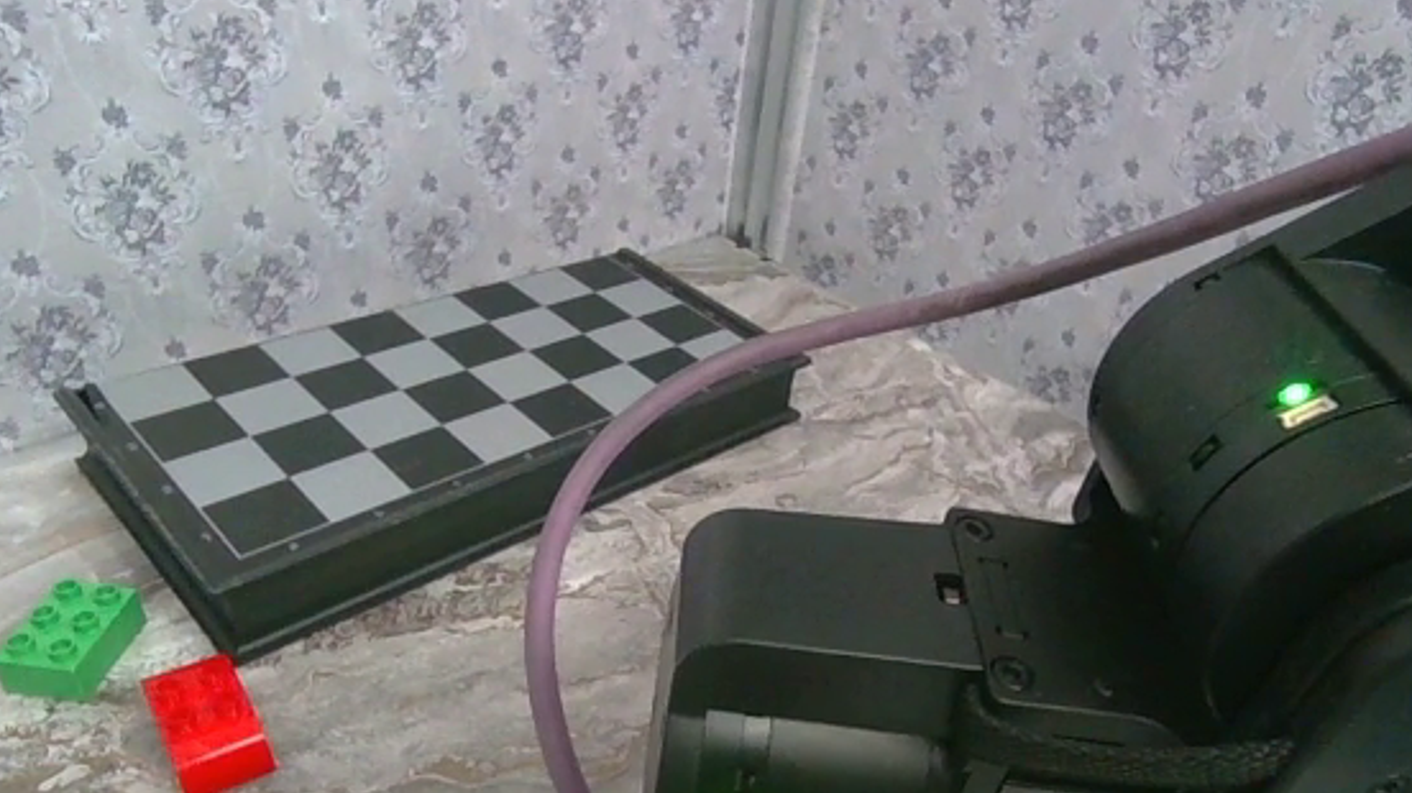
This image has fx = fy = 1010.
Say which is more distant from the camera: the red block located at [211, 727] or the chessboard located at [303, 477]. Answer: the chessboard
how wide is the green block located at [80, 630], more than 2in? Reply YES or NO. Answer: NO
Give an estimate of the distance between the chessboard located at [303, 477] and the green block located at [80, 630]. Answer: 10.9cm
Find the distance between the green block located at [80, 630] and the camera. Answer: 40.0cm
